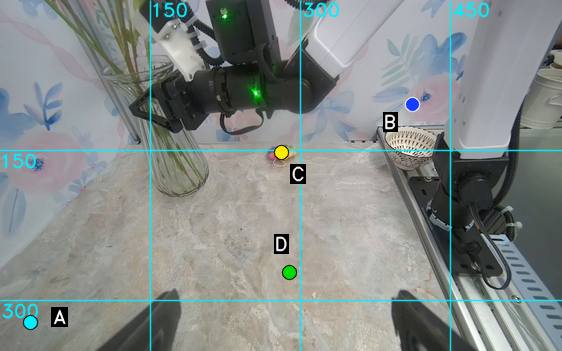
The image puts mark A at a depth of 32 centimeters.
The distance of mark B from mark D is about 52 centimeters.
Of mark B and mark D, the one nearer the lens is mark D.
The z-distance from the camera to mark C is 54 centimeters.
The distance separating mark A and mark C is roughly 49 centimeters.
